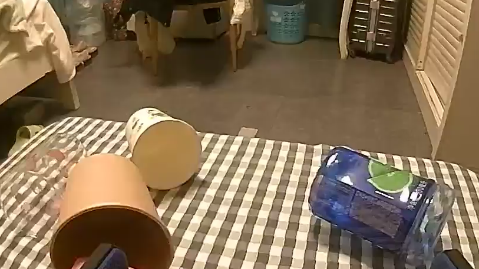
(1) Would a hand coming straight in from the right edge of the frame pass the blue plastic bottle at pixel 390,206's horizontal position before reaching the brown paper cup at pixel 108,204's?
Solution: Yes
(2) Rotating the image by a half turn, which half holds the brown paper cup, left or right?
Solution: Right
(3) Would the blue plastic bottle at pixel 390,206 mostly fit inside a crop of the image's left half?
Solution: No
